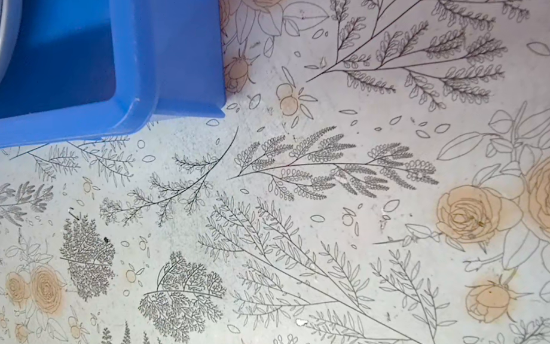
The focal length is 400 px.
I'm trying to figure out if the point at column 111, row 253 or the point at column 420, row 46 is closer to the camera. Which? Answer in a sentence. The nearer one is the point at column 420, row 46.
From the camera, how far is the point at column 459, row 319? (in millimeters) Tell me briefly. Depth: 205 mm.
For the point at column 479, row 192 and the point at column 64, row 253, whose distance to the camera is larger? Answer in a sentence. The point at column 64, row 253 is the farther one.
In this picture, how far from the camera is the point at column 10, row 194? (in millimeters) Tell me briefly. Depth: 332 mm.
